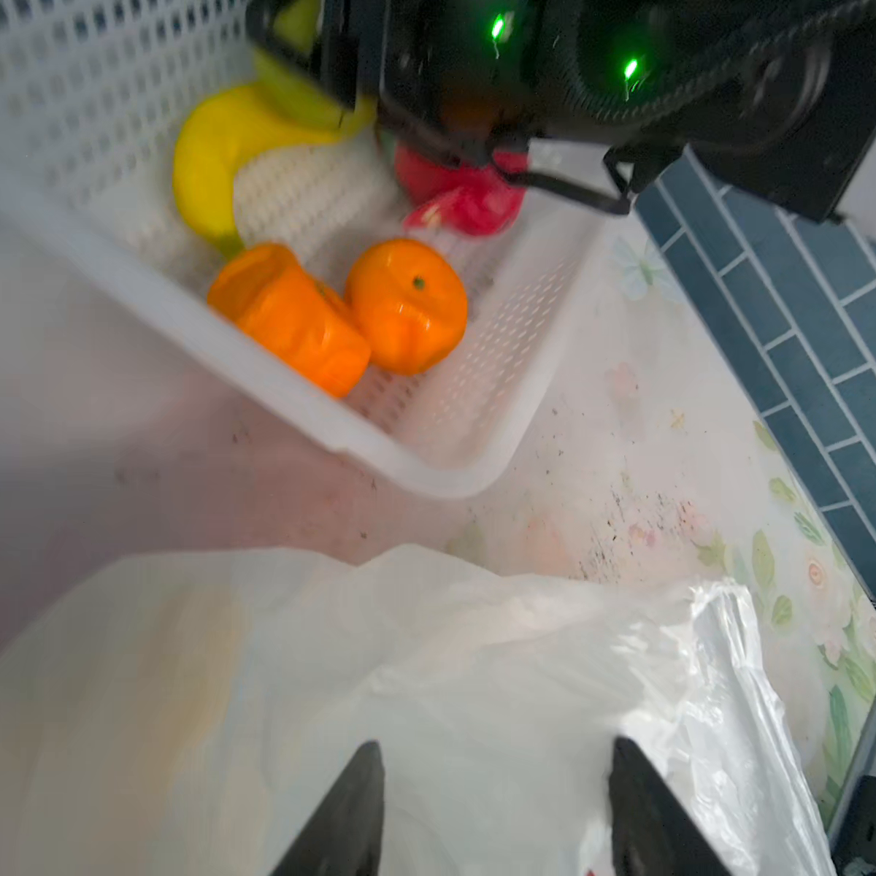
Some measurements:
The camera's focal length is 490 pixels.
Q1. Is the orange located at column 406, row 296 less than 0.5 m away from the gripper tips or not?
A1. yep

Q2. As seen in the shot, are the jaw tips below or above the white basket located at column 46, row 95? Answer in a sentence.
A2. The jaw tips appear below the white basket located at column 46, row 95 in the shot.

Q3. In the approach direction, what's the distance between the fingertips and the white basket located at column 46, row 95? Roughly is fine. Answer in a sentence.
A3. To be level with the white basket located at column 46, row 95, the gripper must still advance 19 cm.

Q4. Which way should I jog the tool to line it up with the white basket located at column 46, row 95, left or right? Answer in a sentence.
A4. From the hand's current position, the white basket located at column 46, row 95 is to the left.

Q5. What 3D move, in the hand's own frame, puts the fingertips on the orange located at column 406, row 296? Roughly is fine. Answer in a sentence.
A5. In the gripper frame, the offset from the fingertips to the orange located at column 406, row 296 is 5 cm left, 5 cm up and 22 cm forward.

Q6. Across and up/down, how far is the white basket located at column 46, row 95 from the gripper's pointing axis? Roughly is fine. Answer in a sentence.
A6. The alignment correction needed for the white basket located at column 46, row 95 in the tool frame is 19 cm left and 13 cm up.

